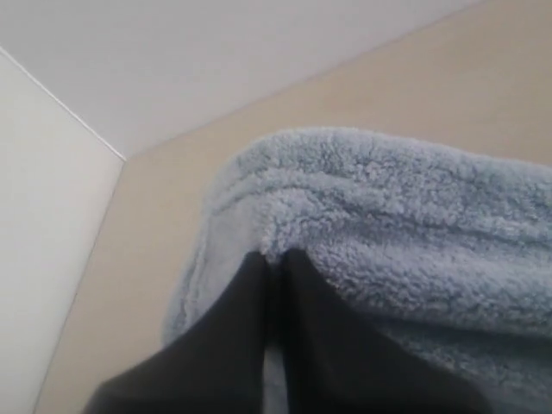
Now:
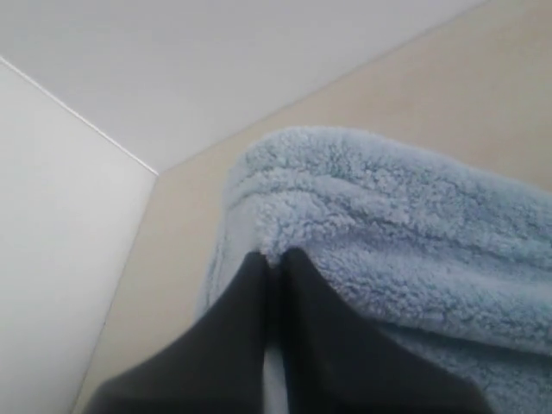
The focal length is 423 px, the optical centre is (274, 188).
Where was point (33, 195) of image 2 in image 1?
[13, 165]
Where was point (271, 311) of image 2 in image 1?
on the gripper
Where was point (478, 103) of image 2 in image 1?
[428, 98]
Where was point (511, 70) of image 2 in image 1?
[453, 73]
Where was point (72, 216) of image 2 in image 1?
[49, 190]
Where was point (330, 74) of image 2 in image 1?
[300, 71]
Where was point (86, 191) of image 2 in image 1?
[61, 167]
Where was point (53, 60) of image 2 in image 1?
[38, 37]
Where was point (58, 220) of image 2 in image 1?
[36, 192]
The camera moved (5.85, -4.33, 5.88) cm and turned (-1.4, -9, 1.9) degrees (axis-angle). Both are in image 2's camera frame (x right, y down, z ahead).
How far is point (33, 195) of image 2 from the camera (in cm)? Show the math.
Match in image 1: (13, 165)
Lens distortion: small
With the camera's turn undone = (13, 165) rotated by (1.4, 9, -1.9) degrees = (96, 164)
Parallax in x = 96 - 33 = 63 px
Pixels from centre = 96 - 274 = -178 px
Depth = (focal length * move right - pixels from centre * move ahead) / parallax = (423 * 5.85 - (-178) * 5.88) / 63 = (2474.55 - (-1046.64)) / 63 = 3521.19 / 63 = 55.9 cm
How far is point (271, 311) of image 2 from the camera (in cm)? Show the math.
Match in image 1: it moves with the camera, so can't triangulate
Depth: about 11.2 cm
